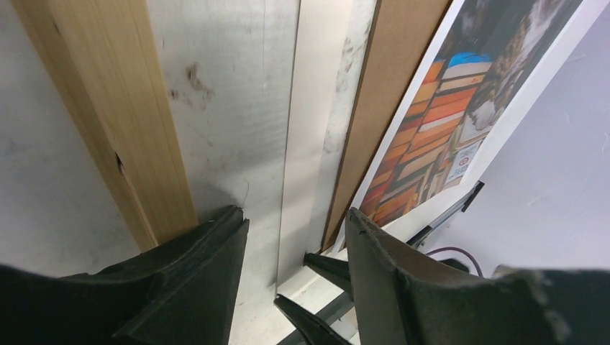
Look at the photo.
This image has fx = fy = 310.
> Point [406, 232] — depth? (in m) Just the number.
0.465
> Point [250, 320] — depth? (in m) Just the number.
0.264
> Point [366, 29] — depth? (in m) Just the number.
0.132
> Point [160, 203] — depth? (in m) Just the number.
0.109
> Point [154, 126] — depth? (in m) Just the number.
0.091
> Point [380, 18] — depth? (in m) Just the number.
0.132
